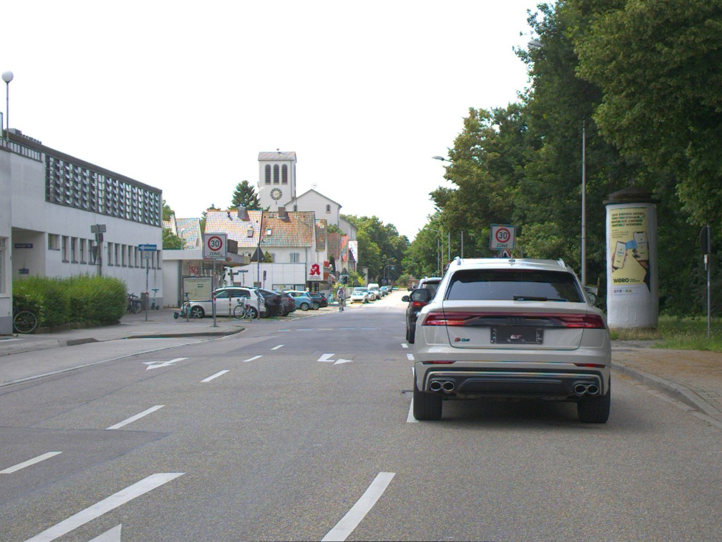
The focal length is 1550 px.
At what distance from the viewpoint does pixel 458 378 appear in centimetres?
1450

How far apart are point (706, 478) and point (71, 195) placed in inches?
2386

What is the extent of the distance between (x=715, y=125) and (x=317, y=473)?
15.9 m

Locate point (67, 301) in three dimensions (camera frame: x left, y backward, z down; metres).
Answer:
(8.98, -47.28, 0.94)

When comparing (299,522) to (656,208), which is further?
(656,208)

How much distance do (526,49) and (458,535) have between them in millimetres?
35782

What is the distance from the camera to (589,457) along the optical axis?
1284cm

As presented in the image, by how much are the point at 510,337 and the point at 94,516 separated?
5.92 meters

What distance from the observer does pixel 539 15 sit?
141 ft

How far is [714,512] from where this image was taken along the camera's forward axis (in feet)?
32.3

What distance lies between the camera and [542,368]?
14422mm

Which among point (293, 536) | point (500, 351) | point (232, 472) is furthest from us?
point (500, 351)

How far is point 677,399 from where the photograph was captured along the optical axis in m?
19.3

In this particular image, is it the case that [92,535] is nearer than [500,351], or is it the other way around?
[92,535]

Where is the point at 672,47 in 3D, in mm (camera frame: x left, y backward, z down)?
(-4606, -22824, -3286)

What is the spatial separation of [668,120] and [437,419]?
1174 centimetres

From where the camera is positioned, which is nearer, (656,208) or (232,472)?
(232,472)

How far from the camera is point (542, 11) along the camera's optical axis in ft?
141

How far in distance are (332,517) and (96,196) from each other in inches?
2649

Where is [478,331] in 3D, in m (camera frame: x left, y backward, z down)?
(-1.11, -14.59, 0.57)

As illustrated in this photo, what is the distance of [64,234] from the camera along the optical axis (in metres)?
68.0

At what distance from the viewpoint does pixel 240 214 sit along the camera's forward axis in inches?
2219

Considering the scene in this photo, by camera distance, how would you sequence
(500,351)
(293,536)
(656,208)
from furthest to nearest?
(656,208)
(500,351)
(293,536)
